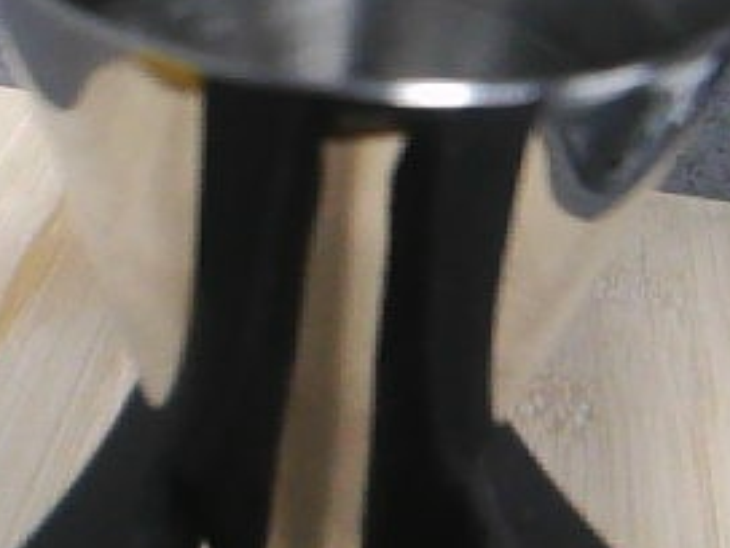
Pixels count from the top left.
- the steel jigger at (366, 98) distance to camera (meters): 0.062
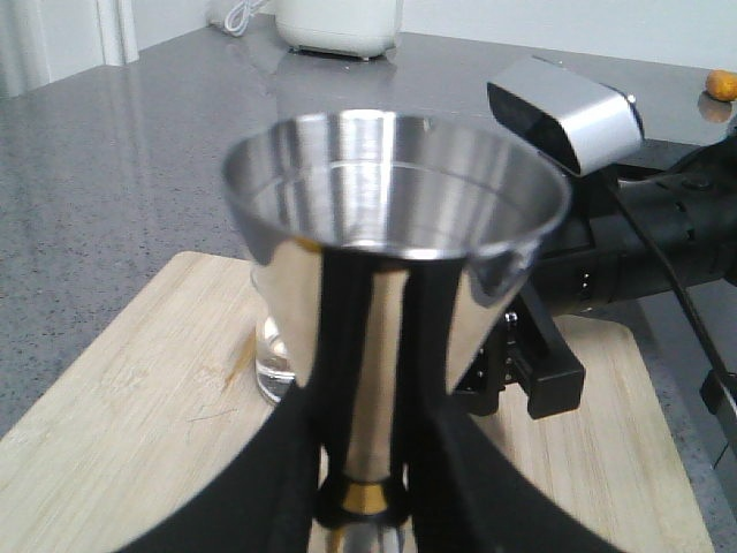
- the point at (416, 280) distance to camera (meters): 0.064
